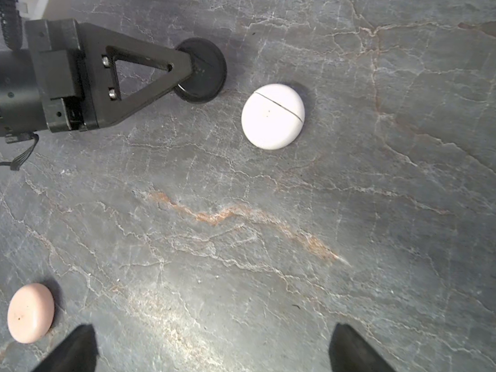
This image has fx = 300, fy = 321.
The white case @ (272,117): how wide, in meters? 0.050
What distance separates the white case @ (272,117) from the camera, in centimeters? 23.3
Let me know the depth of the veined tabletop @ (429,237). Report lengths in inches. 7.7
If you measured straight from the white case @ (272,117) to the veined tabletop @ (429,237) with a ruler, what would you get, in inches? 5.0
